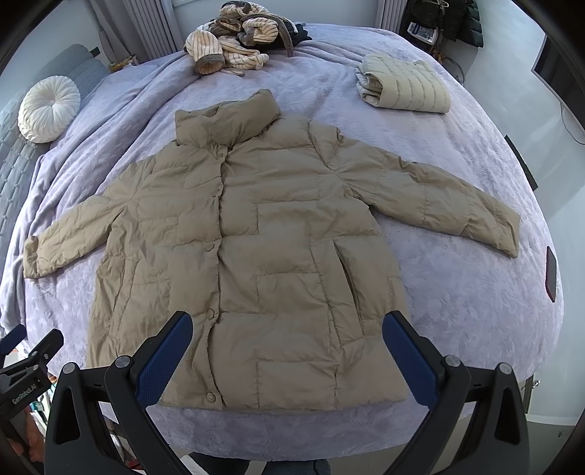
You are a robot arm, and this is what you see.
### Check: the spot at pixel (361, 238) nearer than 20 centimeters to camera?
no

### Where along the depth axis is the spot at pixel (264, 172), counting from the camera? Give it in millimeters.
about 383 millimeters

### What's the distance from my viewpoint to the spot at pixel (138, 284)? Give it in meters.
about 0.329 meters

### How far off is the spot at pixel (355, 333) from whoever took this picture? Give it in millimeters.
about 278 millimeters

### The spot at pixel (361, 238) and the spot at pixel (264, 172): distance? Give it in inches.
about 8.0 inches

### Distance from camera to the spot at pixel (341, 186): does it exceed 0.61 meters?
no

